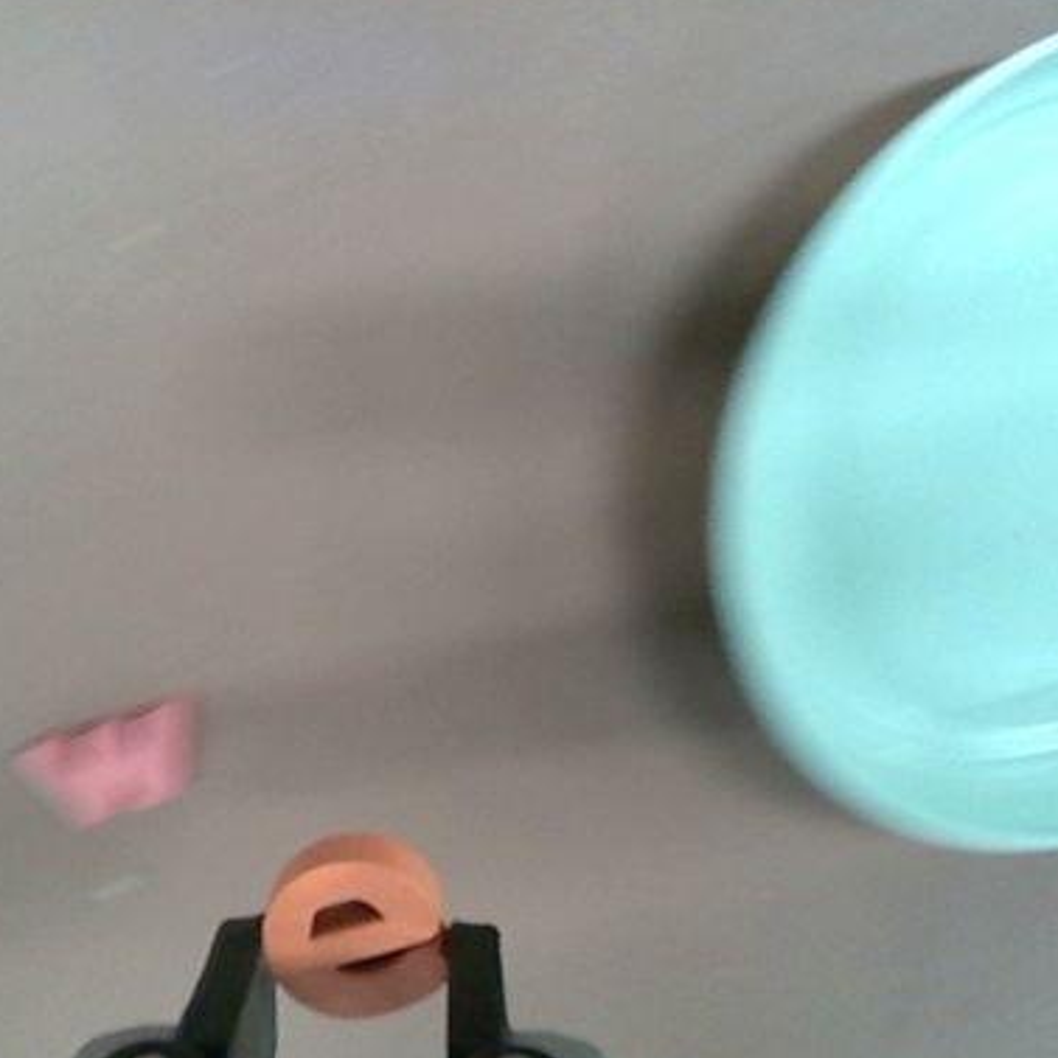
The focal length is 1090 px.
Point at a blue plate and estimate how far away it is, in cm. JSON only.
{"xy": [1020, 489], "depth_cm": 27.0}
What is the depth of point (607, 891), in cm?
29.9
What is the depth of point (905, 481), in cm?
26.4
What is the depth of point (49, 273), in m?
0.230
